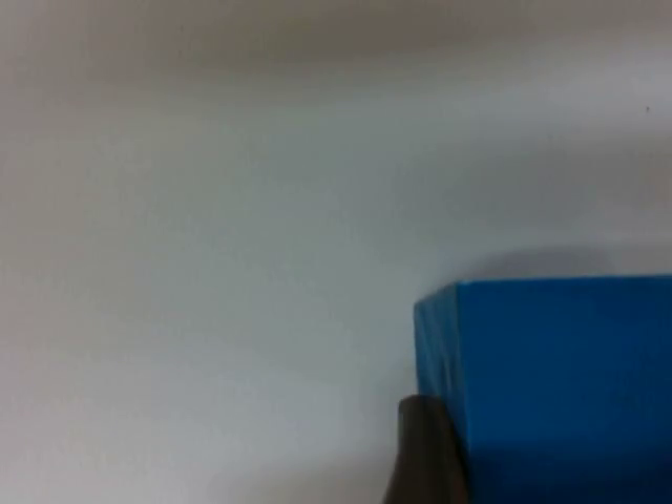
Relative to the camera, the spot at pixel (583, 16) sits at a depth of 6.5 inches.
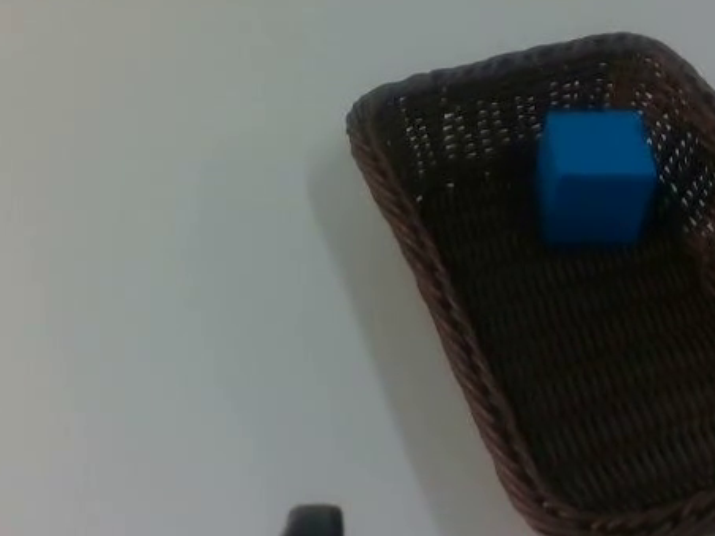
Relative to the camera, the spot at pixel (301, 168) sits at a depth of 23.5 inches.
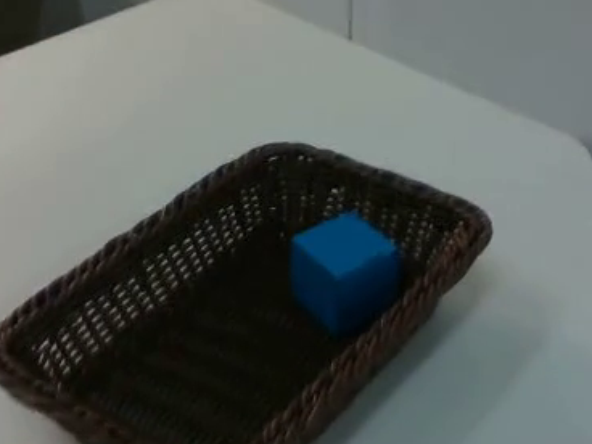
Relative to the camera, the spot at pixel (142, 343) sits at a depth of 24.5 inches.
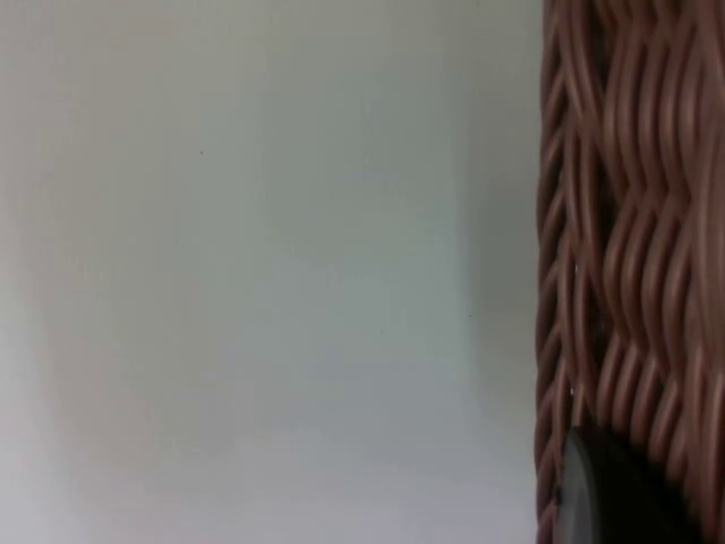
Relative to the camera, the spot at pixel (120, 226) sits at a depth of 9.4 inches.
